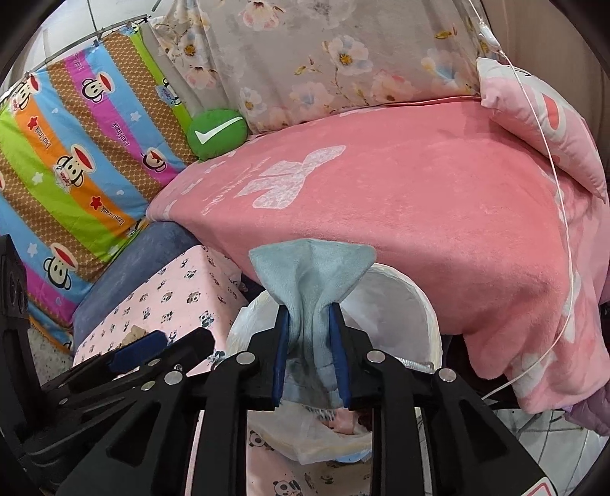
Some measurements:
Operator: Could you work out the distance between the spot at pixel column 406, row 221 and the spot at pixel column 226, row 78 in cm?
Robot: 116.1 centimeters
Operator: From the camera, how far is the spot at pixel column 472, row 134 in cm?
Robot: 36.6 centimeters
Operator: The spot at pixel column 278, row 355 is how far from the camera in cm?
Robot: 8.5 centimeters
Operator: Based on this photo, what's the distance between the spot at pixel column 417, row 141 and the spot at pixel column 472, row 134 in cm?
Robot: 13.3 centimeters
